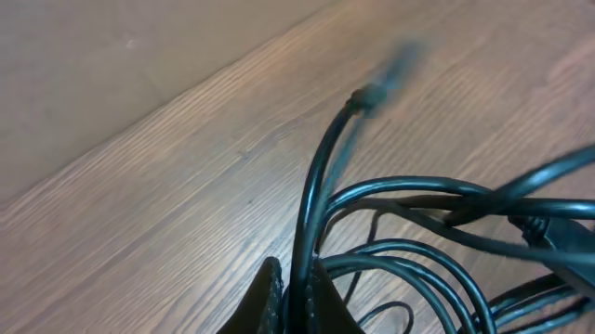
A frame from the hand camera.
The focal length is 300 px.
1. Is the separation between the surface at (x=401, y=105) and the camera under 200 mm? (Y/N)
N
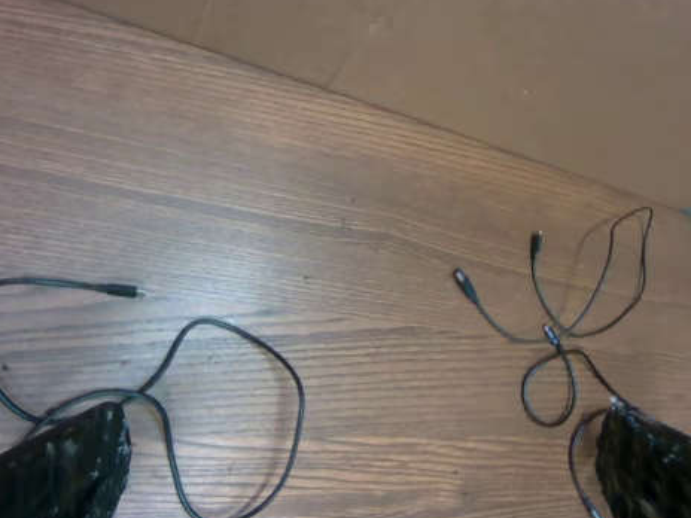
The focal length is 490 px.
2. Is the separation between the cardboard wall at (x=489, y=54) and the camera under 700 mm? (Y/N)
Y
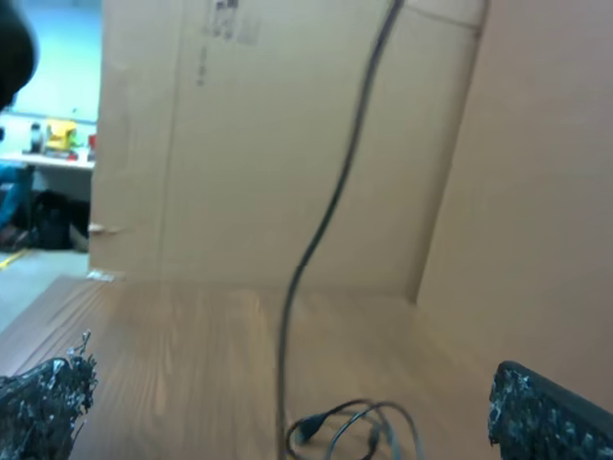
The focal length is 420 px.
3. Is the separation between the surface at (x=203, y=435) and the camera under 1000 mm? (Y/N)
Y
